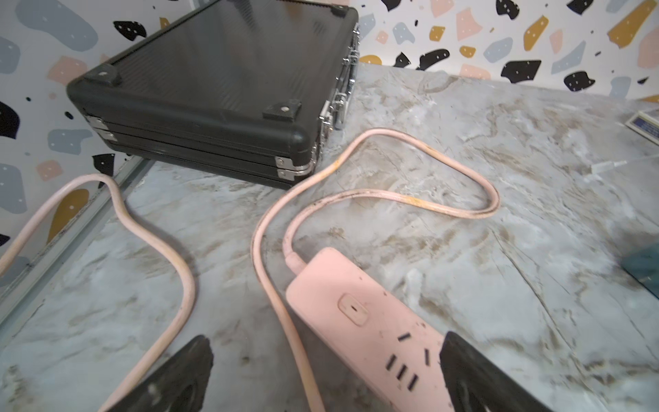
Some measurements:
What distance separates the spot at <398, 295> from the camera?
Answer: roughly 16.9 centimetres
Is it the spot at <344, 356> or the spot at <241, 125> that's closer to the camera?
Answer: the spot at <344, 356>
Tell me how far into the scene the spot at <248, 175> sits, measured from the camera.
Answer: roughly 20.7 centimetres
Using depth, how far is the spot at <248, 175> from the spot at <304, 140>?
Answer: roughly 6.6 centimetres
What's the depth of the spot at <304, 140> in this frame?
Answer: roughly 17.4 centimetres
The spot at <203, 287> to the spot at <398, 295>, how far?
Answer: roughly 14.1 centimetres
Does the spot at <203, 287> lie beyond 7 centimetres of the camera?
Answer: yes
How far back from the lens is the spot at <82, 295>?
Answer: roughly 15.9 centimetres
